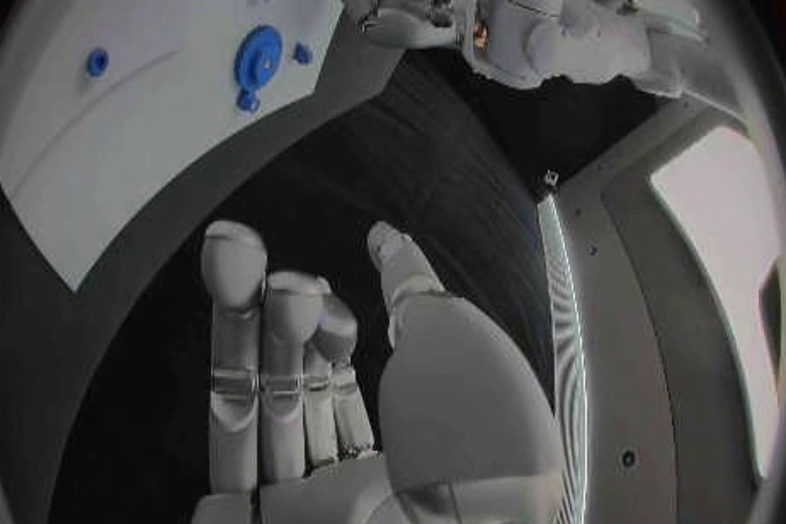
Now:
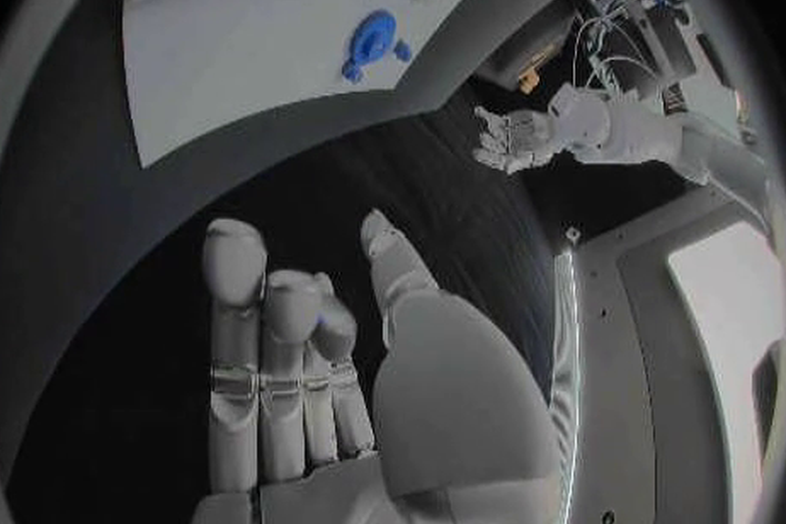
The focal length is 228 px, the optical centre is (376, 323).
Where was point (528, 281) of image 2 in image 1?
[512, 237]
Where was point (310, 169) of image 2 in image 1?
[262, 194]
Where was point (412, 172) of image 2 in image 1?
[370, 163]
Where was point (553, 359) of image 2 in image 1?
[550, 310]
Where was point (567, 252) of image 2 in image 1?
[548, 197]
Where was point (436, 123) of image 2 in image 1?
[389, 103]
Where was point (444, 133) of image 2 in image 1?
[400, 112]
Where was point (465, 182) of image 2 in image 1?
[429, 156]
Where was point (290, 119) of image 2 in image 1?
[199, 177]
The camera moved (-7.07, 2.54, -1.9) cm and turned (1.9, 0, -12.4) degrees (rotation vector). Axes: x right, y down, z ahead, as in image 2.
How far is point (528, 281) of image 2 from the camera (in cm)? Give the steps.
Same point in image 1: (512, 237)
Lens distortion: too large to triangulate
Depth by eye ≈ 151.0 cm
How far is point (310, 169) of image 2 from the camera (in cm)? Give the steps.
Same point in image 1: (262, 194)
Lens distortion: too large to triangulate
Depth by eye ≈ 65.8 cm
